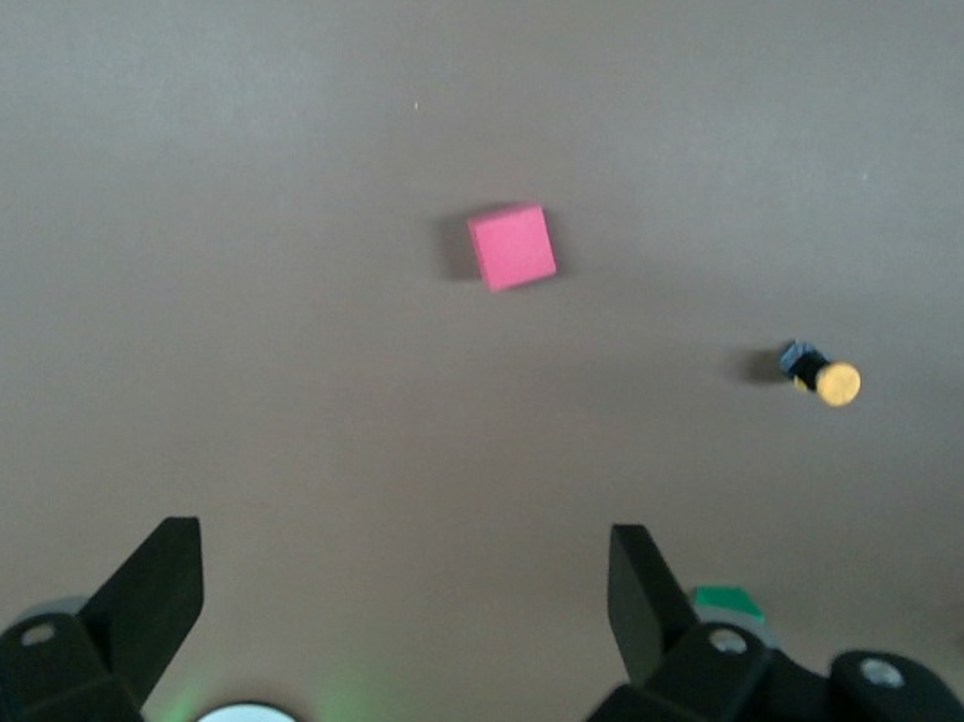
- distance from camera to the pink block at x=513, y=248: 59.3 cm.
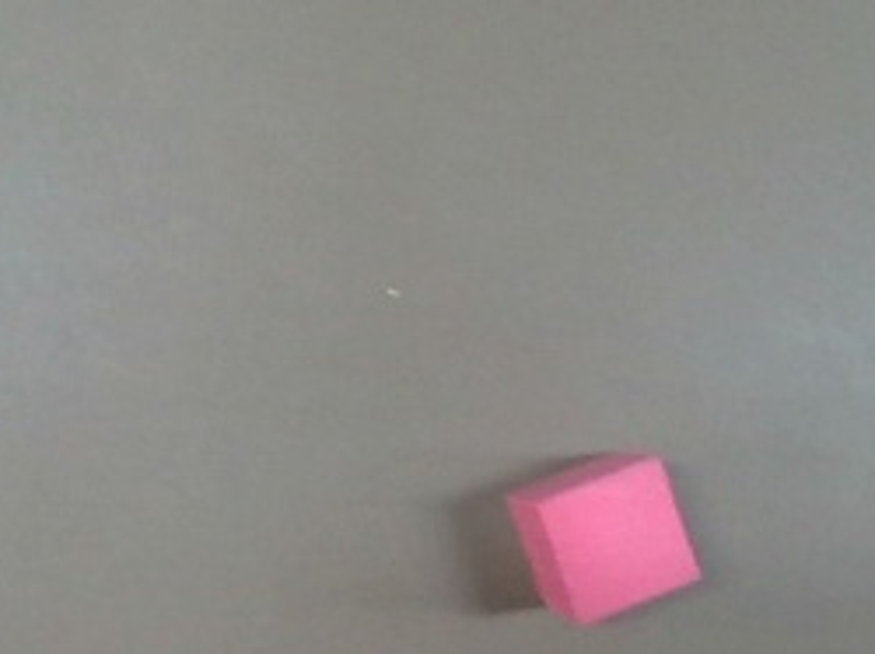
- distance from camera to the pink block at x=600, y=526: 60.3 cm.
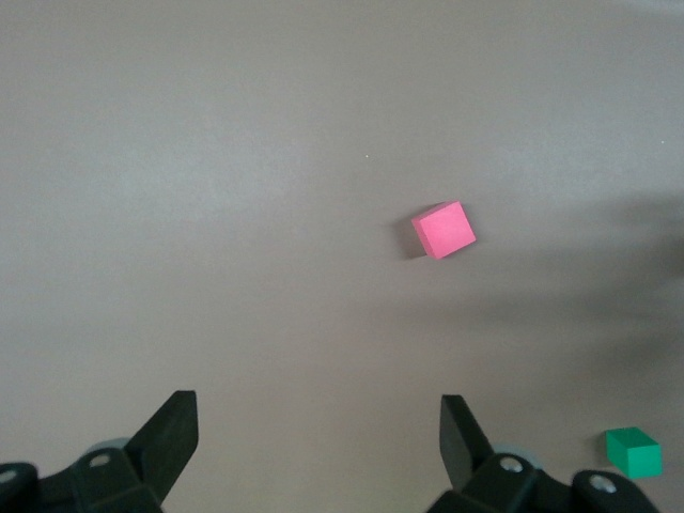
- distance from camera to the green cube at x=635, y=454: 60.8 cm.
